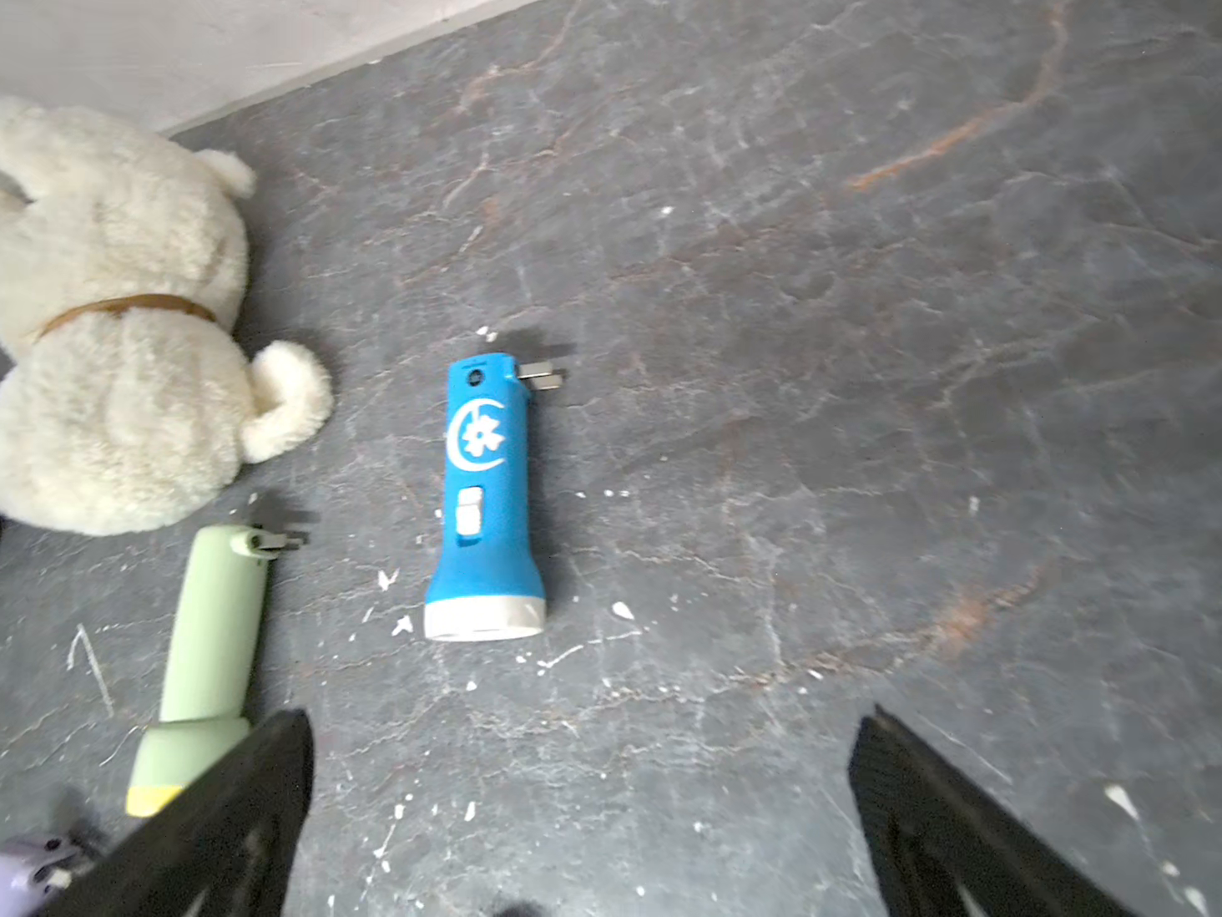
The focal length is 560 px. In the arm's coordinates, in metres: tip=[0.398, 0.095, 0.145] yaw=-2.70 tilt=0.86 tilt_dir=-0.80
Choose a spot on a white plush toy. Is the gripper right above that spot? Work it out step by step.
White plush toy: at (98, 267)
Going straight down, the gripper lands at: (715, 675)
Error right in the picture ≈ -0.301 m
Error up in the picture ≈ 0.183 m
Picture right, in the arm's axes = (cos(yaw), sin(yaw)) = (cos(-2.70), sin(-2.70)) = (-0.904, -0.427)
Picture up, in the arm's axes = (-sin(yaw), cos(yaw)) = (0.427, -0.904)
Move = error right × picture right + error up × picture up = -0.301 × (-0.904, -0.427) + 0.183 × (0.427, -0.904) = (0.350, -0.037) m
Goal = tip + move = (0.398, 0.095) + (0.350, -0.037) = (0.748, 0.058) m
Distance to move = √(0.350² + (-0.037)²) = 0.352 m
Lined up (within 0.02 m)? 0.352 ≥ 0.02, so no
